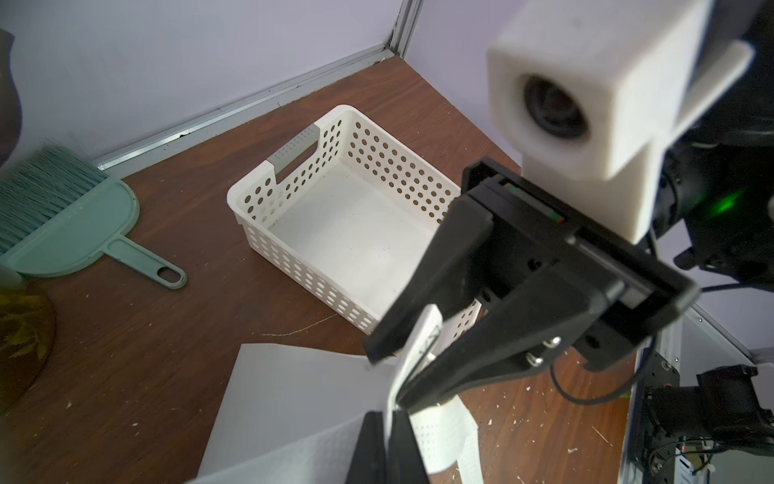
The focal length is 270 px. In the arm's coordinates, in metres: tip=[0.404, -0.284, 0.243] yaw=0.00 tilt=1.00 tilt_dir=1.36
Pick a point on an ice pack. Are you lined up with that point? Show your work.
Ice pack: at (422, 339)
Where the gripper would land if lowered vertically: (322, 420)
Error right in the image ≈ 0.014 m
Error up in the image ≈ 0.026 m
Image right, in the arm's axes = (cos(yaw), sin(yaw)) = (cos(0.00), sin(0.00)) = (1.000, 0.000)
Image up, in the arm's axes = (-sin(yaw), cos(yaw)) = (0.000, 1.000)
Move = error right * image right + error up * image up = 0.014 * (1.000, 0.000) + 0.026 * (0.000, 1.000) = (0.014, 0.026) m
Target = tip + move = (0.404, -0.284) + (0.014, 0.026) = (0.418, -0.258) m
Length of the move = sqrt(0.014^2 + 0.026^2) = 0.030 m
Lined up (within 0.02 m)? 0.030 >= 0.02, so no
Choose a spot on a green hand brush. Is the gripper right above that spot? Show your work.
Green hand brush: at (71, 226)
Where the gripper would land if lowered vertically: (322, 420)
Error right in the image ≈ -0.267 m
Error up in the image ≈ 0.162 m
Image right, in the arm's axes = (cos(yaw), sin(yaw)) = (cos(0.00), sin(0.00)) = (1.000, 0.000)
Image up, in the arm's axes = (-sin(yaw), cos(yaw)) = (0.000, 1.000)
Move = error right * image right + error up * image up = -0.267 * (1.000, 0.000) + 0.162 * (0.000, 1.000) = (-0.267, 0.162) m
Target = tip + move = (0.404, -0.284) + (-0.267, 0.162) = (0.137, -0.122) m
Length of the move = sqrt((-0.267)^2 + 0.162^2) = 0.312 m
Lined up (within 0.02 m)? 0.312 >= 0.02, so no
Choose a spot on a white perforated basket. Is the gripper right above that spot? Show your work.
White perforated basket: at (251, 197)
Where the gripper would land if lowered vertically: (322, 420)
Error right in the image ≈ -0.101 m
Error up in the image ≈ 0.192 m
Image right, in the arm's axes = (cos(yaw), sin(yaw)) = (cos(0.00), sin(0.00)) = (1.000, 0.000)
Image up, in the arm's axes = (-sin(yaw), cos(yaw)) = (0.000, 1.000)
Move = error right * image right + error up * image up = -0.101 * (1.000, 0.000) + 0.192 * (0.000, 1.000) = (-0.101, 0.192) m
Target = tip + move = (0.404, -0.284) + (-0.101, 0.192) = (0.303, -0.092) m
Length of the move = sqrt((-0.101)^2 + 0.192^2) = 0.217 m
Lined up (within 0.02 m)? 0.217 >= 0.02, so no
